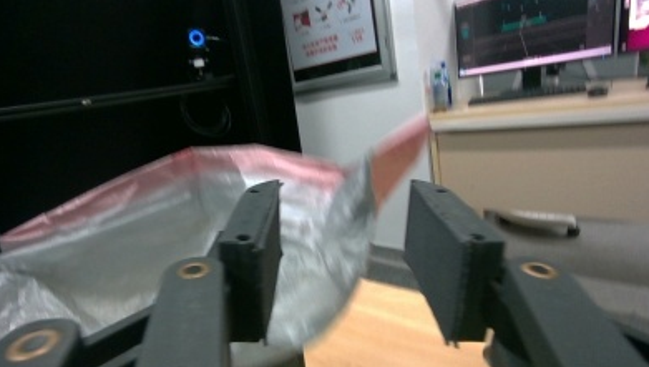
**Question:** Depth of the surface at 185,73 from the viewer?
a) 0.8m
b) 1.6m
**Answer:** b)

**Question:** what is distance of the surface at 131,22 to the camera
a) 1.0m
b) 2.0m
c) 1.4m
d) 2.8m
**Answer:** c)

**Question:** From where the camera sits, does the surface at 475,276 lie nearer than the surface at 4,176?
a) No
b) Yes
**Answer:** b)

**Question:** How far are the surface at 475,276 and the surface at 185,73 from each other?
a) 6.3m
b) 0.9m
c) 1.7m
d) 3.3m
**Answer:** c)

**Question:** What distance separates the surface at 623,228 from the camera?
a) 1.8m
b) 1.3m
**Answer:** a)

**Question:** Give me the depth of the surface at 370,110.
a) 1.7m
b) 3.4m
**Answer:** a)

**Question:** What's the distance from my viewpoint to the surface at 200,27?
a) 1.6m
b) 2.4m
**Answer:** a)

